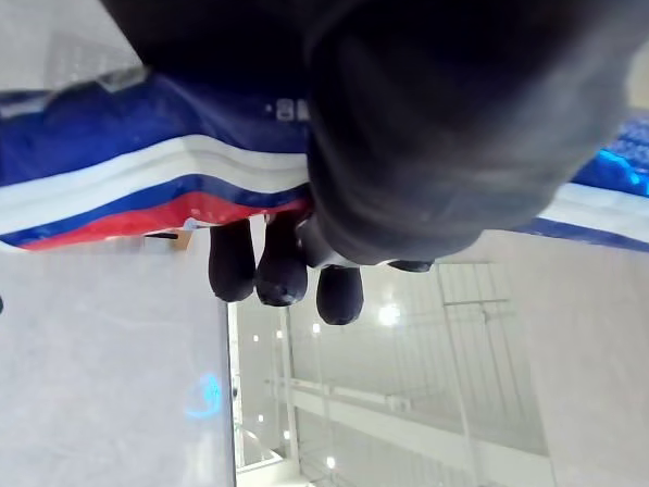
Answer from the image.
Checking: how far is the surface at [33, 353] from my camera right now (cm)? 32.6 centimeters.
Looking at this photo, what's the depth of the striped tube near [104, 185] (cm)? 7.5 centimeters.
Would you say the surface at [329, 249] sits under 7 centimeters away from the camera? No.
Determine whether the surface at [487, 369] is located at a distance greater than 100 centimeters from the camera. No.
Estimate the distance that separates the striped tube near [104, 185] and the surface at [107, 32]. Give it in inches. 20.7 inches.
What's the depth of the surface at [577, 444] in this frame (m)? 0.587 meters.
